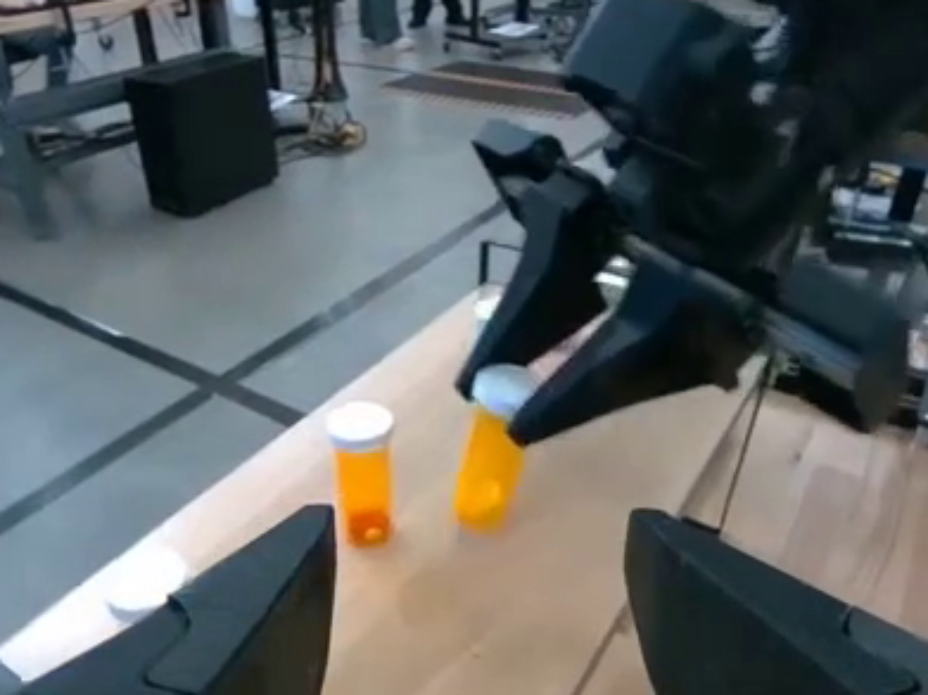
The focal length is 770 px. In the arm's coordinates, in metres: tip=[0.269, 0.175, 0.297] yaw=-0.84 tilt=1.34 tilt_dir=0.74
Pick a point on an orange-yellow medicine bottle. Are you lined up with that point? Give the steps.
Orange-yellow medicine bottle: pixel (359, 425)
Going straight down, the gripper lands: below the image
Gap right in the image ~ -0.040 m
Gap up in the image ~ 0.174 m
Image right, in the arm's axes = (cos(yaw), sin(yaw)) = (cos(-0.84), sin(-0.84)) = (0.667, -0.745)
Image up, in the arm's axes = (-sin(yaw), cos(yaw)) = (0.745, 0.667)
Move = gap right * image right + gap up * image up = -0.040 * (0.667, -0.745) + 0.174 * (0.745, 0.667) = (0.103, 0.146) m
New position = tip + move = (0.269, 0.175) + (0.103, 0.146) = (0.372, 0.321) m
Length of the move = sqrt(0.103**2 + 0.146**2) = 0.179 m
Lined up (within 0.02 m)? 0.179 >= 0.02, so no
